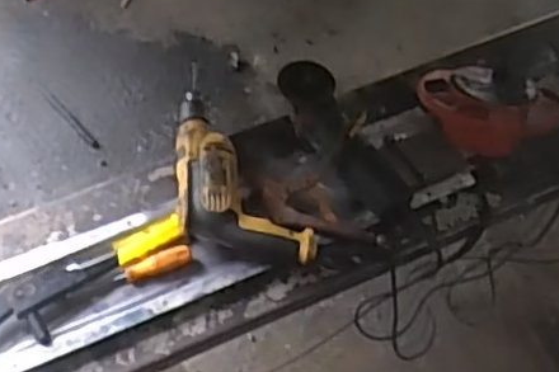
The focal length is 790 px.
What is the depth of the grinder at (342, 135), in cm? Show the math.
Endpoints: (289, 62), (394, 221)
True size ≈ 26.7 cm
Size in the image = √((394 − 289)² + (221 − 62)²) = 191 px
Depth = focal length × true size / size in the image = 790 × 26.7 / 191 = 110.4 cm
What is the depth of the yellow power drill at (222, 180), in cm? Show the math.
Endpoints: (183, 99), (314, 261)
True size ≈ 28.9 cm
Size in the image = √((314 − 183)² + (261 − 99)²) = 208 px
Depth = focal length × true size / size in the image = 790 × 28.9 / 208 = 109.8 cm
